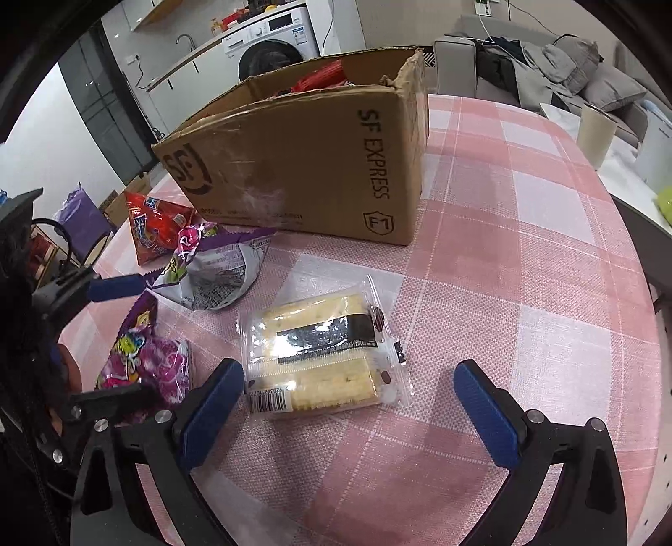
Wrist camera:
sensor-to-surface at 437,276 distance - 0.141 metres
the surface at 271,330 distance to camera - 0.130 metres
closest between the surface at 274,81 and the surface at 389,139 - the surface at 389,139
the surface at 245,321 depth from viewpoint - 0.149 metres
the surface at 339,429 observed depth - 0.108 metres
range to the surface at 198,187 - 0.170 metres
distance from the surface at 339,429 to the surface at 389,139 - 0.130 metres
